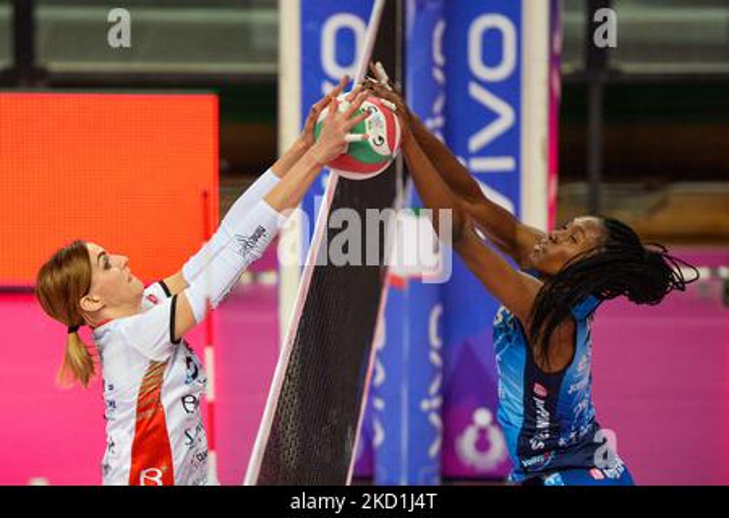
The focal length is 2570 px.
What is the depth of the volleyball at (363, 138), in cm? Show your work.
Edge pixels: (314, 135), (400, 135)
Physical size ≈ 21.2 cm
Apparent size = 400 - 314 = 86 px
Depth = focal length · physical size / apparent size = 2570 · 21.2 / 86 = 633.5 cm
